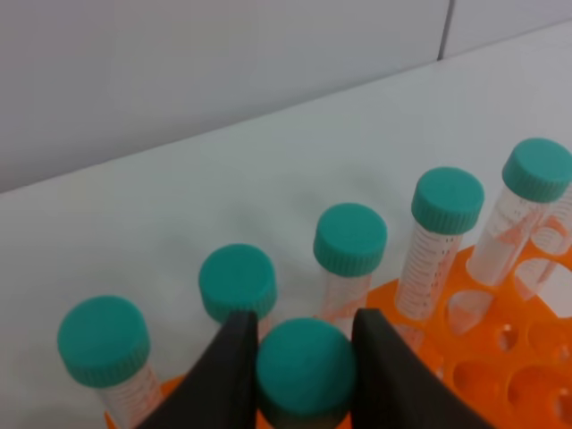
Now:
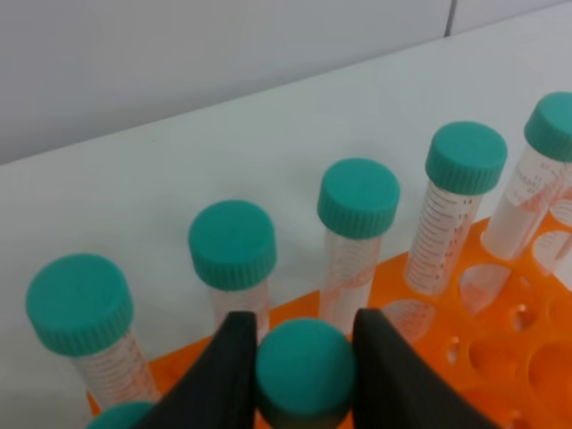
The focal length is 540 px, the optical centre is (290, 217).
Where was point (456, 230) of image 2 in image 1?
[440, 263]
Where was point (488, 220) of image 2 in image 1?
[473, 248]
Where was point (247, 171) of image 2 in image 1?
[249, 194]
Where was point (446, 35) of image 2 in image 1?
[439, 58]
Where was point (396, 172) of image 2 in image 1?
[390, 194]
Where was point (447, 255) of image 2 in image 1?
[433, 285]
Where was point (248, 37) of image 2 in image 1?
[249, 64]
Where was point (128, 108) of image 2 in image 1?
[136, 133]
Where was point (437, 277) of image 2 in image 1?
[424, 304]
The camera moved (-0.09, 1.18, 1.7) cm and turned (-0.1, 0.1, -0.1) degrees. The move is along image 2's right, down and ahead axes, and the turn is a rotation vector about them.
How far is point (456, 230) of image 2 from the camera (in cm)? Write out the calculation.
Match in image 1: (440, 263)
Lens distortion: small
Without the rotation = (440, 263) rotated by (0.1, -0.1, 0.1) degrees = (439, 262)
Disparity in y = 262 - 230 = 32 px
Pixels from centre = 262 - 217 = 45 px
Depth = (focal length * move down - pixels from centre * move ahead) / disparity = (540 * 1.18 - 45 * 1.7) / 32 = (637.2 - 76.5) / 32 = 560.7 / 32 = 17.5 cm
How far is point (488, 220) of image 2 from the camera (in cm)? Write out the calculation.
Match in image 1: (473, 248)
Lens distortion: small
Without the rotation = (473, 248) rotated by (0.1, -0.1, 0.1) degrees = (472, 247)
Disparity in y = 247 - 220 = 27 px
Pixels from centre = 247 - 217 = 30 px
Depth = (focal length * move down - pixels from centre * move ahead) / disparity = (540 * 1.18 - 30 * 1.7) / 27 = (637.2 - 51) / 27 = 586.2 / 27 = 21.7 cm
